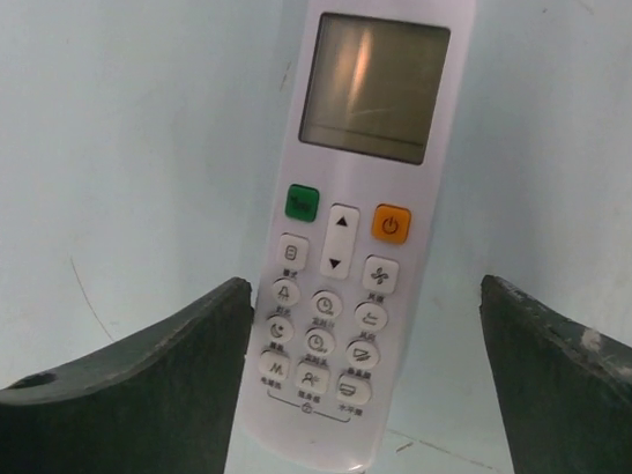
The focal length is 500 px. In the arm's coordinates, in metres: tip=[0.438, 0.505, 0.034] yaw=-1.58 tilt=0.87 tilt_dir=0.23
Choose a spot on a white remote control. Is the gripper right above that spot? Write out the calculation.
White remote control: at (370, 160)
Going straight down, the gripper lands at: (365, 288)
Error right in the picture ≈ 0.006 m
Error up in the picture ≈ 0.037 m
Picture right, in the arm's axes = (cos(yaw), sin(yaw)) = (cos(-1.58), sin(-1.58)) = (-0.009, -1.000)
Picture up, in the arm's axes = (-sin(yaw), cos(yaw)) = (1.000, -0.009)
Move = error right * picture right + error up * picture up = 0.006 * (-0.009, -1.000) + 0.037 * (1.000, -0.009) = (0.037, -0.006) m
Target = tip + move = (0.438, 0.505) + (0.037, -0.006) = (0.475, 0.499) m
Distance to move = sqrt(0.037^2 + (-0.006)^2) = 0.037 m
Lined up (within 0.02 m)? 0.037 >= 0.02, so no
